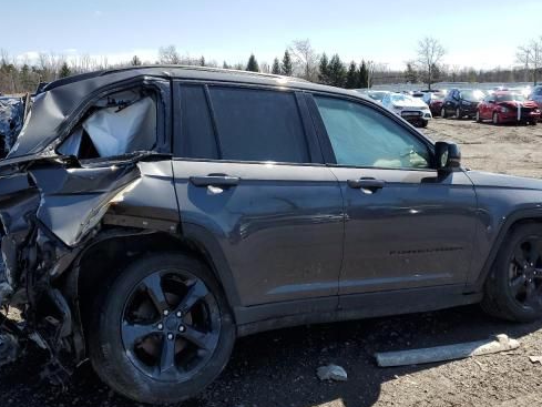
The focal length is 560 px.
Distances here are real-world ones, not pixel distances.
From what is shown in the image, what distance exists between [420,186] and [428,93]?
37508 mm

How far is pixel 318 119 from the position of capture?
12.5 ft

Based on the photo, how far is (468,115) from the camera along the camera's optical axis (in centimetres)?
3170

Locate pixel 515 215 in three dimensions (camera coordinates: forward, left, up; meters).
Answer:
(4.39, -1.87, -0.10)

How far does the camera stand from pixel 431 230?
3983mm

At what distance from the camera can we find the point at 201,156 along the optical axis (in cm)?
333

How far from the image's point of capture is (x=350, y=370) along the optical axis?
3.74m

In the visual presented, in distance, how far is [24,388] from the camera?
3.34 m

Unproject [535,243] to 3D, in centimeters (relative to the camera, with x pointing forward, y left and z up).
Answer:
(465, -215, -33)

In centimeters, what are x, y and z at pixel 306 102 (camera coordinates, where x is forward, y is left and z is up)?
(381, -24, 68)

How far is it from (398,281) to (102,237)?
2073 millimetres

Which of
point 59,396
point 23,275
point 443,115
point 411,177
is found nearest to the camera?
point 23,275

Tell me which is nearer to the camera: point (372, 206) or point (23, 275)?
point (23, 275)

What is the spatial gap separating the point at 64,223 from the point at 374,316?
2198 millimetres

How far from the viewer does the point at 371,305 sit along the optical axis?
385 centimetres

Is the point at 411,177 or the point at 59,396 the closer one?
the point at 59,396

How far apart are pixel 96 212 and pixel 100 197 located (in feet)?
0.27

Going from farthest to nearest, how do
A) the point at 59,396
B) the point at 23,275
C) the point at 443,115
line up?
the point at 443,115
the point at 59,396
the point at 23,275

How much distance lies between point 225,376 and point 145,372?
0.74 metres

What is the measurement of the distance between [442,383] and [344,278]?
3.03 feet

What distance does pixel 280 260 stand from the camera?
3410mm

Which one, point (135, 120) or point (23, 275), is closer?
point (23, 275)

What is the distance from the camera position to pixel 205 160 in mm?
3318
